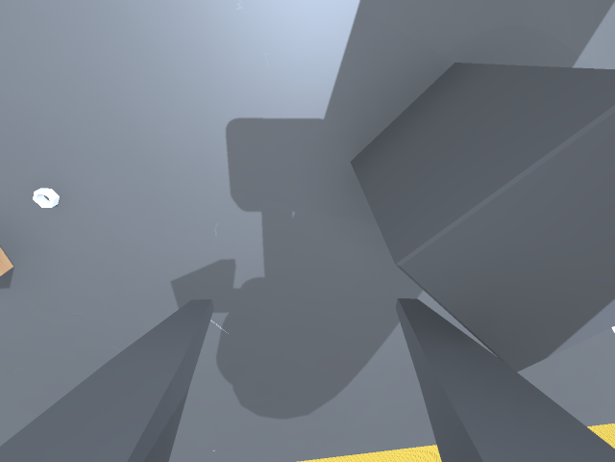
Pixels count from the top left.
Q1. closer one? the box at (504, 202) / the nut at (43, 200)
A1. The box is closer.

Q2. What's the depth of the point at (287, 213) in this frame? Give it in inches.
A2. Close to 6.9 inches.

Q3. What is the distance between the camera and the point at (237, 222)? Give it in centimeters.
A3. The camera is 17.8 centimeters from the point at (237, 222).

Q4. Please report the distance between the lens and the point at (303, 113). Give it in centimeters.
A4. The depth is 14.6 centimeters.

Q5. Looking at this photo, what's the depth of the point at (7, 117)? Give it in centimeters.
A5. Estimated at 14.6 centimeters.

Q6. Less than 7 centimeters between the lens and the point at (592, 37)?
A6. No.

